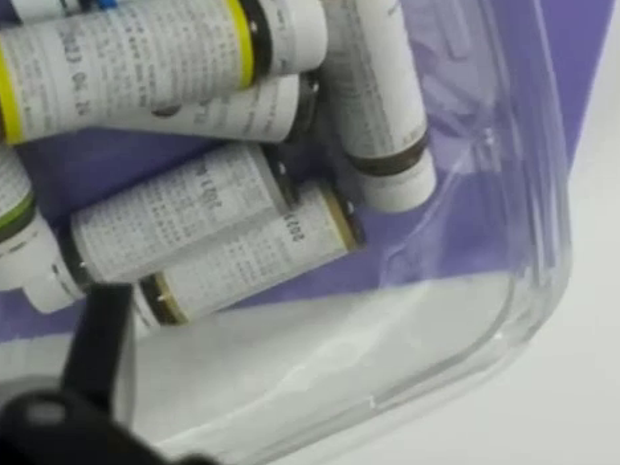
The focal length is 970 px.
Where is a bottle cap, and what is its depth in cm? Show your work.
Position in the image: (392, 194)
Edge pixels: (364, 199), (435, 174)
Span in the image = sqrt((435 - 364)^2 + (199 - 174)^2) = 75 px
Physical span: about 2.2 cm
Depth = focal length * physical span / span in the image = 970 * 2.2 / 75 = 28.5 cm
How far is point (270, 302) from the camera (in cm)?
32.8
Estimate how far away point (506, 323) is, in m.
0.36
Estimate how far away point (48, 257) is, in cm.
26.5
